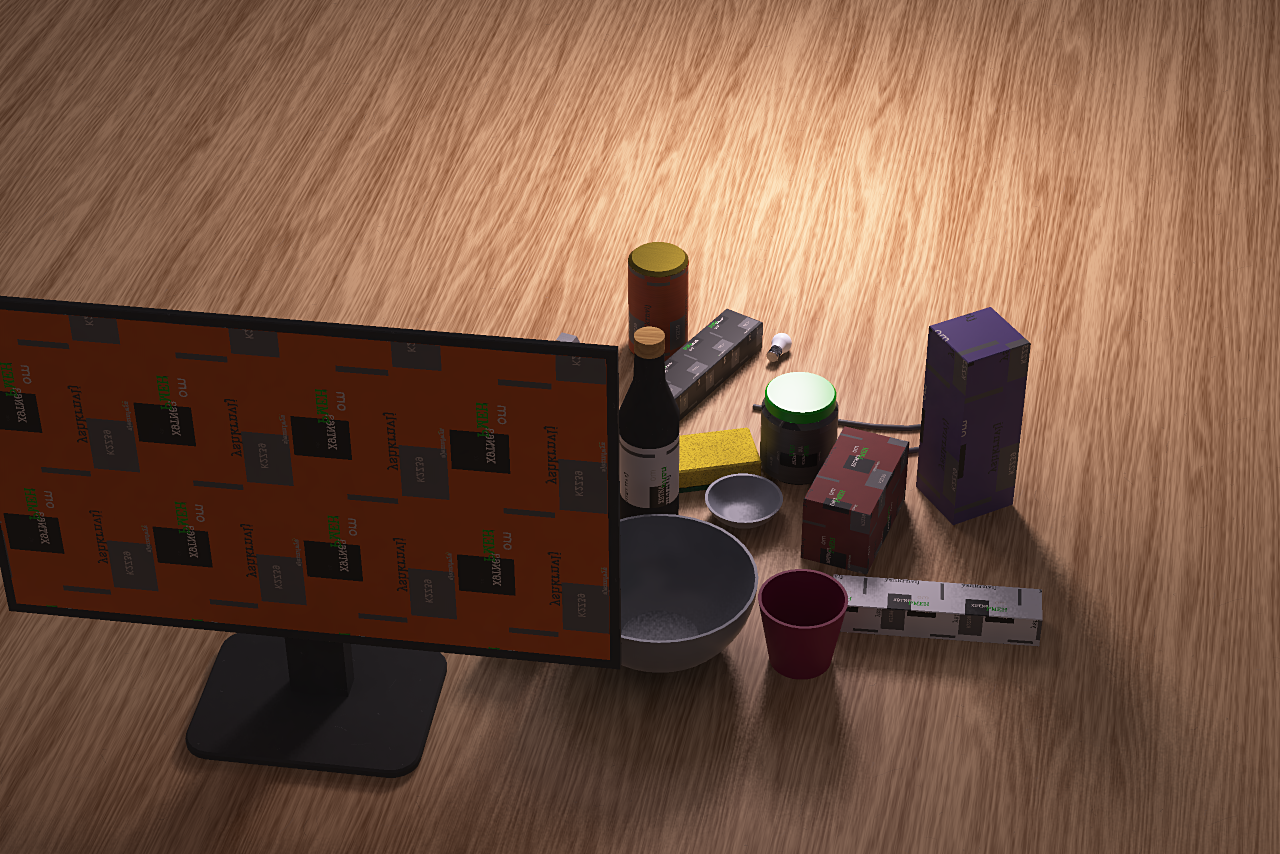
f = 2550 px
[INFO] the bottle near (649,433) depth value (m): 2.50
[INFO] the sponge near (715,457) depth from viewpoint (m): 2.64
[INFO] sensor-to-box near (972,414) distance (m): 2.52
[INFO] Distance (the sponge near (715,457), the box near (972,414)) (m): 0.28
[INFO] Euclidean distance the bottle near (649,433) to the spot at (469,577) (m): 0.32
